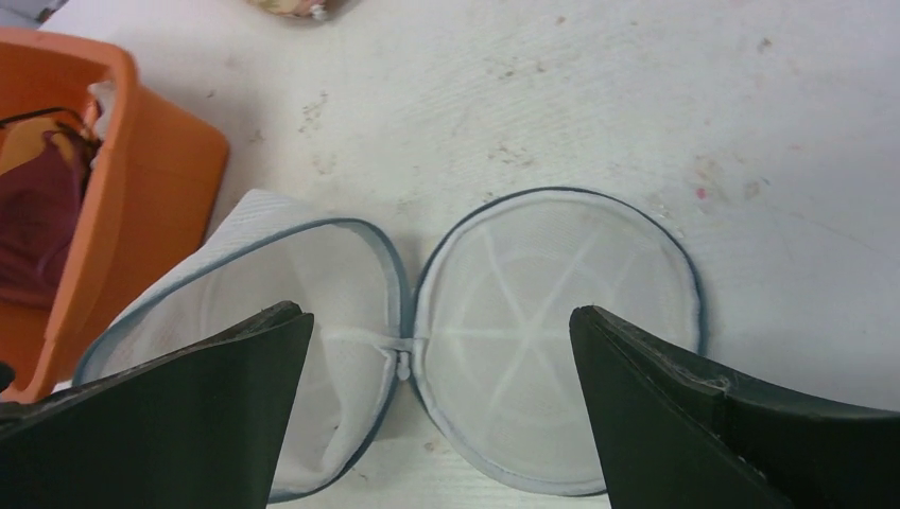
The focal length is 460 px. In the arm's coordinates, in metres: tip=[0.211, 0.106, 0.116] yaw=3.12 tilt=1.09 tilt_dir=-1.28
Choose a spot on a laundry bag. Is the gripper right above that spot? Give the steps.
Laundry bag: at (557, 249)
Where the gripper would land: (553, 311)
Offset right in the image ≈ 0.004 m
Offset up in the image ≈ 0.033 m
Image right, in the arm's axes = (cos(yaw), sin(yaw)) = (cos(3.12), sin(3.12)) = (-1.000, 0.022)
Image up, in the arm's axes = (-sin(yaw), cos(yaw)) = (-0.022, -1.000)
Move = offset right · image right + offset up · image up = 0.004 · (-1.000, 0.022) + 0.033 · (-0.022, -1.000) = (-0.005, -0.033) m
Goal = tip + move = (0.211, 0.106) + (-0.005, -0.033) = (0.206, 0.073) m
Distance to move = √((-0.005)² + (-0.033)²) = 0.033 m
Lined up (within 0.02 m)? 0.033 ≥ 0.02, so no
